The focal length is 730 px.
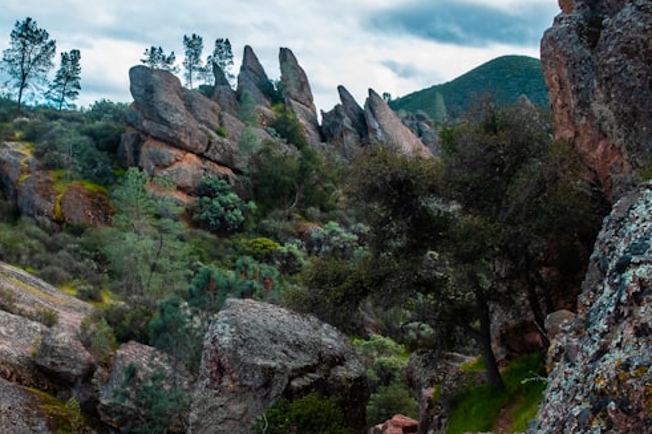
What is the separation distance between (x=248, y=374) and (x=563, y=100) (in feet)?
29.4

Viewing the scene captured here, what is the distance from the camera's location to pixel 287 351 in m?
16.2

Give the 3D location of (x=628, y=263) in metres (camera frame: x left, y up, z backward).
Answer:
(-1.26, -0.21, -3.37)

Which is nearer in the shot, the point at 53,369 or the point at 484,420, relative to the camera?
the point at 484,420

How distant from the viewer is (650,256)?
3.25 meters

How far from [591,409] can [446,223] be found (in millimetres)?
13921

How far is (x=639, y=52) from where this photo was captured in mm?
15380

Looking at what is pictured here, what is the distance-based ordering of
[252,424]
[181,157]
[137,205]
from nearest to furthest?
[252,424] < [137,205] < [181,157]

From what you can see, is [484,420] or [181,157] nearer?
[484,420]

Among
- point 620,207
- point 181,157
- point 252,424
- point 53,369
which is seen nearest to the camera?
point 620,207

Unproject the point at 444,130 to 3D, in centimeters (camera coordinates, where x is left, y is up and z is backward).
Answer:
(-258, 192, -1769)

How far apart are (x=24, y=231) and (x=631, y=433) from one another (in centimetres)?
4309

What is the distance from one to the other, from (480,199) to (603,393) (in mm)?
13788

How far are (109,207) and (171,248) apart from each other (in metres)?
9.90

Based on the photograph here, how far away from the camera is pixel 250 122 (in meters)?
66.8

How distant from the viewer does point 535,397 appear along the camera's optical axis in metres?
14.9

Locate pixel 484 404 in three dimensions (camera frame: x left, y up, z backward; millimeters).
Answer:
(-3286, -4007, -16045)

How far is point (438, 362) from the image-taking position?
61.8 feet

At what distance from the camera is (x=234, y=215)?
161 ft

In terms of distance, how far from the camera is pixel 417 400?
22.7 m

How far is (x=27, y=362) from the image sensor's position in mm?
18762

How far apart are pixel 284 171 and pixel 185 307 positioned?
1305 inches

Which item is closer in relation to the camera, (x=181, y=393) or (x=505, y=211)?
(x=505, y=211)
